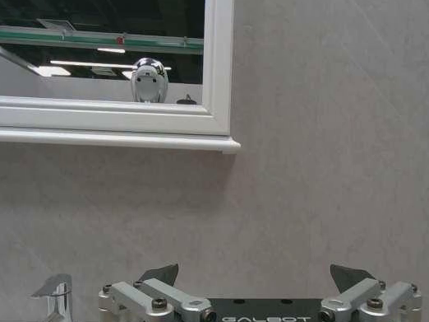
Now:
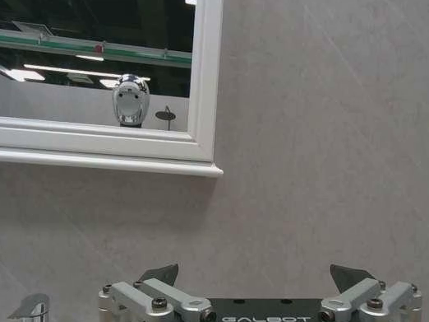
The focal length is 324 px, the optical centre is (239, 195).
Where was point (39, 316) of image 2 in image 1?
[62, 296]
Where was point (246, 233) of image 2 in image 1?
[267, 211]
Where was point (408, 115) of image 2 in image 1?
out of view
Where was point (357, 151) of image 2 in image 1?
[385, 122]
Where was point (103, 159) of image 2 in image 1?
[118, 135]
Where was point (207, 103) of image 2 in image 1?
[222, 73]
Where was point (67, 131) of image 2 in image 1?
[81, 107]
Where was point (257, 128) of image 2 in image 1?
[276, 101]
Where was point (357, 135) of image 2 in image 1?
[384, 105]
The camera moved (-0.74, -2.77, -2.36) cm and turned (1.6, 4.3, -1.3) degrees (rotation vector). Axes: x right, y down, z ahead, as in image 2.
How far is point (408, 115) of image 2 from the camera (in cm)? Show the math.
Same point in image 1: out of view, so can't triangulate
Depth by eye ≈ 70.4 cm
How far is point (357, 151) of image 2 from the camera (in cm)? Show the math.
Same point in image 1: (385, 122)
Lens distortion: small
Corrected for the turn = (385, 122) rotated by (-1.6, -4.3, 1.3) degrees = (357, 136)
Shift in y = 136 − 151 = -15 px
Pixels from centre = 136 − 195 = -59 px
Depth = (focal length × move down − pixels from centre × move ahead) / shift = (324 × (-2.77) − (-59) × (-2.36)) / (-15) = (-897.48 − 139.24) / (-15) = -1036.72 / (-15) = 69.1 cm
